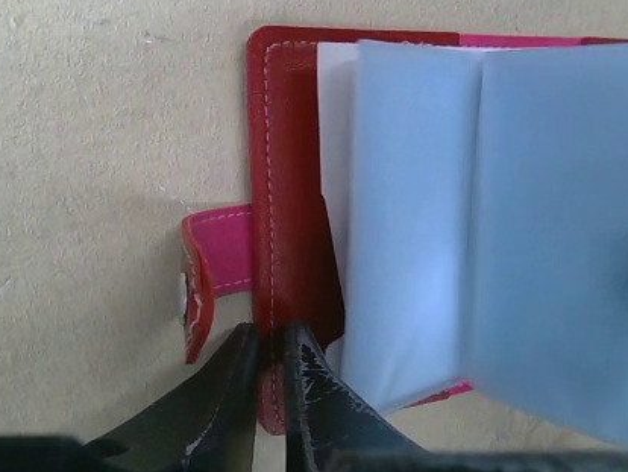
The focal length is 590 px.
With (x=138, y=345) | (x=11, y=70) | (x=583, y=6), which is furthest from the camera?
(x=583, y=6)

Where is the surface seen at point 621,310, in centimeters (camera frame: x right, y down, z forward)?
(6.9, 1.7, 13.3)

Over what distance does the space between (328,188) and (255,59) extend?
0.04m

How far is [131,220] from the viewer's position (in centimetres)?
13.6

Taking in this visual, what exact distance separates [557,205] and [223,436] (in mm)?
99

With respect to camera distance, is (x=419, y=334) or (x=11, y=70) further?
(x=419, y=334)

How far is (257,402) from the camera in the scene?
14.3 cm

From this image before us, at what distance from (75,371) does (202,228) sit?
1.76 inches

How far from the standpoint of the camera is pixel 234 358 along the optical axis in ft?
0.38

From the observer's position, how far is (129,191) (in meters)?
0.14

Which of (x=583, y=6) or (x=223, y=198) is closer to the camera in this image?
(x=223, y=198)

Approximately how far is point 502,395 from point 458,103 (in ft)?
0.26

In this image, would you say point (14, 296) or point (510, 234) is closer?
point (14, 296)

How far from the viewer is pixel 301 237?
0.15 meters

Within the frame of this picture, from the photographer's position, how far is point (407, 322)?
15.6cm

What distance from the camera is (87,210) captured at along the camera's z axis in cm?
13.2

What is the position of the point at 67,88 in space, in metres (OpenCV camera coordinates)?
(-0.053, -0.032, 0.126)

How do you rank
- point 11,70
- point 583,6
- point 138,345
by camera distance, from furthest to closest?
point 583,6, point 138,345, point 11,70

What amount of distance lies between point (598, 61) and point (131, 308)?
0.12 meters

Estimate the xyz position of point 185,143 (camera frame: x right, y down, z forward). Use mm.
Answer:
(-30, -22, 138)

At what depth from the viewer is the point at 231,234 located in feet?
0.47

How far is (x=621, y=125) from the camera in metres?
0.13

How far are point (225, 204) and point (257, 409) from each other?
5.3 centimetres
